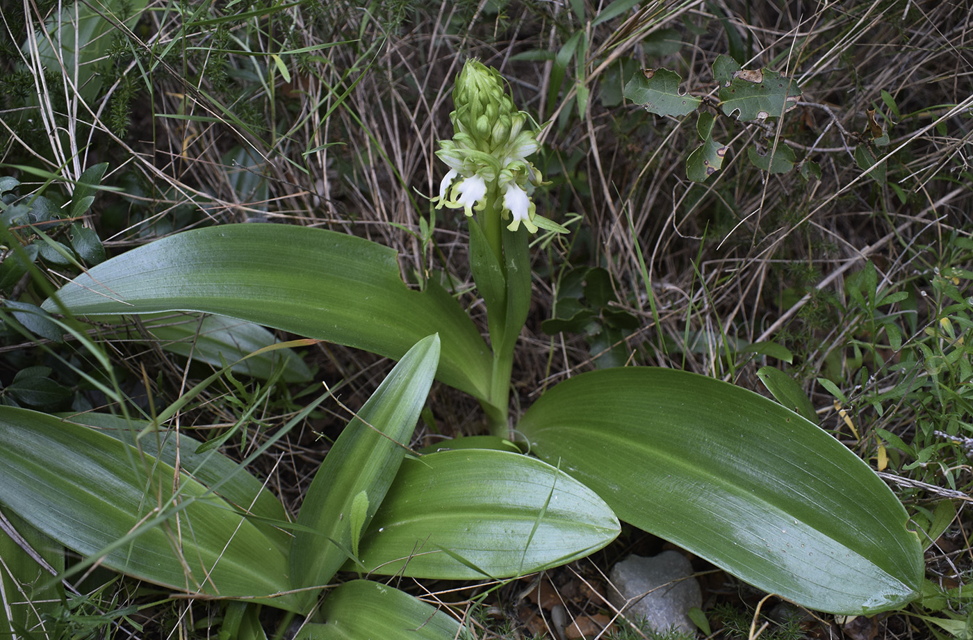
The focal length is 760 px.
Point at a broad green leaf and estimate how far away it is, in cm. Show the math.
Position in the image: (289, 293)
Edge pixels: (67, 285), (476, 328)
Span in pixels = √((476 − 67)² + (328 − 285)²) = 411 px
Actual span ≈ 21.1 cm
Depth = focal length × actual span ÷ span in pixels = 760 × 21.1 ÷ 411 = 39.0 cm
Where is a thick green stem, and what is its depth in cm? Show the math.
Position in the image: (500, 392)
Edge pixels: (498, 435), (503, 349)
Span in pixels = √((503 − 498)² + (435 − 349)²) = 86 px
Actual span ≈ 5.0 cm
Depth = focal length × actual span ÷ span in pixels = 760 × 5.0 ÷ 86 = 44.2 cm
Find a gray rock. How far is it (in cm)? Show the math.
Position in the image: (656, 591)
Edge pixels: (610, 575), (702, 605)
Span in pixels = √((702 − 610)² + (605 − 575)²) = 97 px
Actual span ≈ 5.0 cm
Depth = focal length × actual span ÷ span in pixels = 760 × 5.0 ÷ 97 = 39.2 cm
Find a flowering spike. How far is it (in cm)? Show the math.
Position in the image: (488, 150)
Edge pixels: (474, 60), (511, 230)
Span in pixels = √((511 − 474)² + (230 − 60)²) = 174 px
Actual span ≈ 8.3 cm
Depth = focal length × actual span ÷ span in pixels = 760 × 8.3 ÷ 174 = 36.3 cm
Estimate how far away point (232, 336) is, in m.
0.449
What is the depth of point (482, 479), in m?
0.358
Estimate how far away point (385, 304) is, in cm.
40.1
